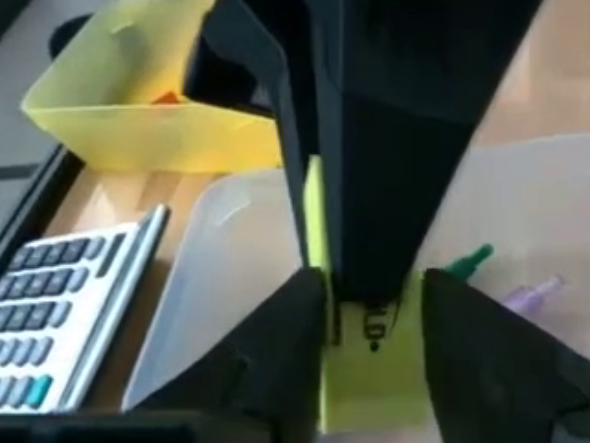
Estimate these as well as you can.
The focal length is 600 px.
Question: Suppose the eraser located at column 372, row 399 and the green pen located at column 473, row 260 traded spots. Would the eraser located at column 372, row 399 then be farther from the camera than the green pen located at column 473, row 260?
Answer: yes

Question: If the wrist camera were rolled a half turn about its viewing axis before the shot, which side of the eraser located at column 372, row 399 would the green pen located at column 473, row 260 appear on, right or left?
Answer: left

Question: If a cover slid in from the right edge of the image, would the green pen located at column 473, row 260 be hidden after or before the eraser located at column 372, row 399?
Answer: before

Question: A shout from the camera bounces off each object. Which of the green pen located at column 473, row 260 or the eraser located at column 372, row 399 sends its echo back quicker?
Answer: the eraser

